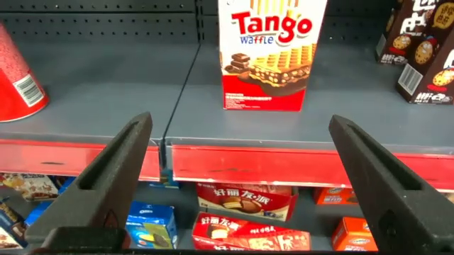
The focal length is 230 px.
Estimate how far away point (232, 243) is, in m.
0.48
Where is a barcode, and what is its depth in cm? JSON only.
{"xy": [410, 77], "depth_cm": 30.2}
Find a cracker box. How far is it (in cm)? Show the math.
Location: (268, 28)
Edges: (220, 55), (314, 55)
Size in pixels = 314 - 220 = 94 px
Actual size ~ 10.2 cm
Distance = focal length * actual size / size in pixels = 230 * 10.2 / 94 = 25.0 cm
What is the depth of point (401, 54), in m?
0.37
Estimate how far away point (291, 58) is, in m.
0.25
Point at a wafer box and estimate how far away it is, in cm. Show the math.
Location: (265, 201)
Edges: (198, 197), (294, 204)
Size in pixels = sqrt((294 - 198)**2 + (204 - 197)**2) = 96 px
Actual size ~ 25.1 cm
Distance = focal length * actual size / size in pixels = 230 * 25.1 / 96 = 60.1 cm
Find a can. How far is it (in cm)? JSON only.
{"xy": [24, 98], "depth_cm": 29.0}
